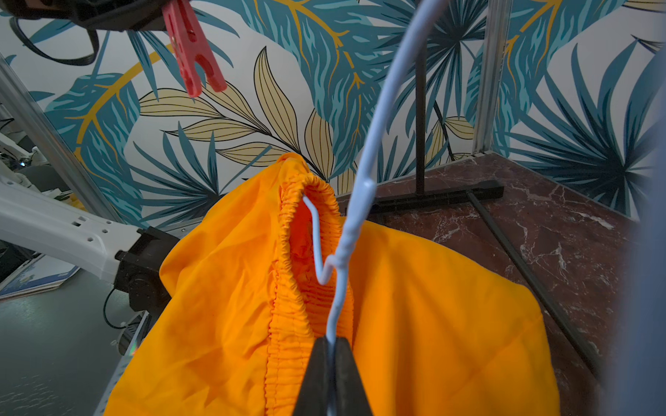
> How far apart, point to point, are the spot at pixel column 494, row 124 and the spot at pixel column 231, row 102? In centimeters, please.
67.9 centimeters
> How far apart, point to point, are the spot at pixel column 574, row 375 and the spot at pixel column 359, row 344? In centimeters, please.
28.4 centimeters
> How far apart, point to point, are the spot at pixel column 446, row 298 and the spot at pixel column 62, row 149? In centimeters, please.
79.1 centimeters
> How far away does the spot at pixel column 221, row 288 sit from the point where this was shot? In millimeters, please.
178 millimeters
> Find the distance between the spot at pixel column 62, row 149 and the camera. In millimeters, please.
538 millimeters
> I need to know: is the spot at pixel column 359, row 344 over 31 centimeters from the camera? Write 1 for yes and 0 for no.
0
